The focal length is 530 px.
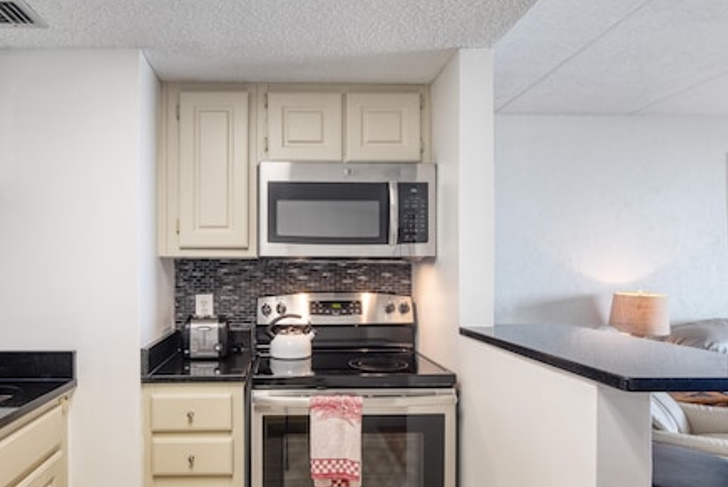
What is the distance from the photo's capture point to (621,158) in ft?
11.8

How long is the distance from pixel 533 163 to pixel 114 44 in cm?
255

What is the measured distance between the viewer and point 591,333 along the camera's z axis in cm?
187

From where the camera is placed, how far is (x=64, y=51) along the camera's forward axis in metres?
1.94

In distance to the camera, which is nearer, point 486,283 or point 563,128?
point 486,283

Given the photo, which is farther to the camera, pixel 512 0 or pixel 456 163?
pixel 456 163

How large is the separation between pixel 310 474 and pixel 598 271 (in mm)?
2411

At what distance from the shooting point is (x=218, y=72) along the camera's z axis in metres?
2.27

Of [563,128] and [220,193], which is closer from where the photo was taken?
[220,193]

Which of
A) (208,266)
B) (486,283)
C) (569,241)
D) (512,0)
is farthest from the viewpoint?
(569,241)

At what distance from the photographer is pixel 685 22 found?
7.69ft

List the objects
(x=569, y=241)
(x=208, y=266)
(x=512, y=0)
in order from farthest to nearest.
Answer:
(x=569, y=241)
(x=208, y=266)
(x=512, y=0)

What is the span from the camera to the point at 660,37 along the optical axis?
8.12 ft

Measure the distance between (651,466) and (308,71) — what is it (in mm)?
1840

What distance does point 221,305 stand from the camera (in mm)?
2604

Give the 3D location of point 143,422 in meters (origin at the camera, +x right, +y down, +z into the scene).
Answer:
(-0.84, 0.68, 1.89)

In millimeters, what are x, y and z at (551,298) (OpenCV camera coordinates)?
(1153, 356, 3476)

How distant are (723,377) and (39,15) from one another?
2.11m

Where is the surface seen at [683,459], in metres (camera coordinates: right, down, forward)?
(0.80, 0.55, 1.42)

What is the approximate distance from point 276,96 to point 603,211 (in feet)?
7.39

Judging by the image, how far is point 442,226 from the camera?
2356 millimetres

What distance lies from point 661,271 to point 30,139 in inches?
141

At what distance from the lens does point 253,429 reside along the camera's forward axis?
1899 mm
